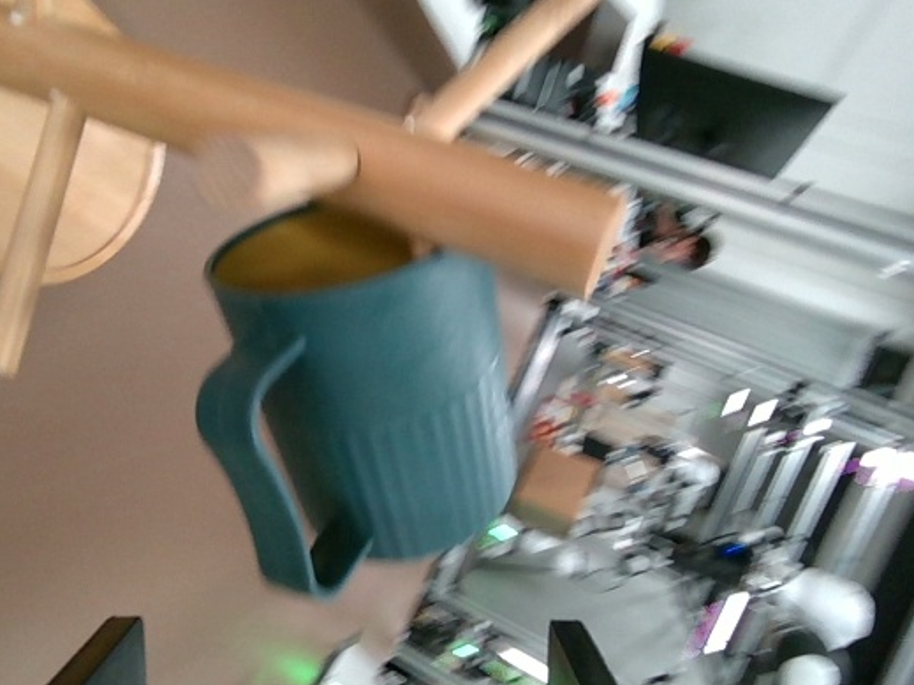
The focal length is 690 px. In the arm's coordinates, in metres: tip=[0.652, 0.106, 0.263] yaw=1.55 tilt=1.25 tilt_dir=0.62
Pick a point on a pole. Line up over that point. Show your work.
Pole: pixel (353, 138)
Spot straight below the gripper: left of the image
Gap right in the image ≈ 0.080 m
Gap up in the image ≈ 0.074 m
Image right, in the arm's axes = (cos(yaw), sin(yaw)) = (cos(1.55), sin(1.55)) = (0.021, 1.000)
Image up, in the arm's axes = (-sin(yaw), cos(yaw)) = (-1.000, 0.021)
Move = gap right * image right + gap up * image up = 0.080 * (0.021, 1.000) + 0.074 * (-1.000, 0.021) = (-0.072, 0.082) m
Goal = tip + move = (0.652, 0.106) + (-0.072, 0.082) = (0.580, 0.188) m
Distance to move = sqrt((-0.072)^2 + 0.082^2) = 0.109 m
Lined up already (within 0.02 m)? 0.109 >= 0.02, so no
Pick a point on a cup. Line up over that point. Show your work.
Cup: pixel (388, 419)
Spot straight below the gripper: left of the image
Gap right in the image ≈ 0.047 m
Gap up in the image ≈ 0.020 m
Image right, in the arm's axes = (cos(yaw), sin(yaw)) = (cos(1.55), sin(1.55)) = (0.021, 1.000)
Image up, in the arm's axes = (-sin(yaw), cos(yaw)) = (-1.000, 0.021)
Move = gap right * image right + gap up * image up = 0.047 * (0.021, 1.000) + 0.020 * (-1.000, 0.021) = (-0.019, 0.047) m
Goal = tip + move = (0.652, 0.106) + (-0.019, 0.047) = (0.633, 0.153) m
Distance to move = sqrt((-0.019)^2 + 0.047^2) = 0.051 m
Lined up already (within 0.02 m)? 0.051 >= 0.02, so no
